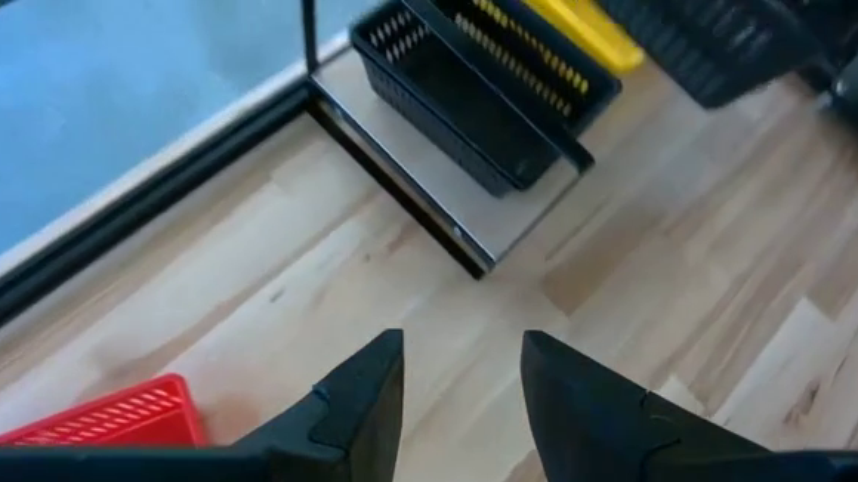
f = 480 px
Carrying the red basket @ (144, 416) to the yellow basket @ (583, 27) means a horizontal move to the right in the frame.
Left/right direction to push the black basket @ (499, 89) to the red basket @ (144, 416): left.
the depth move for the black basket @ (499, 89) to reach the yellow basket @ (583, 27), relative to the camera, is farther
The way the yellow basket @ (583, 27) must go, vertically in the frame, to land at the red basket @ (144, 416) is down.
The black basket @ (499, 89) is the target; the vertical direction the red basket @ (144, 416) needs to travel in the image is up.
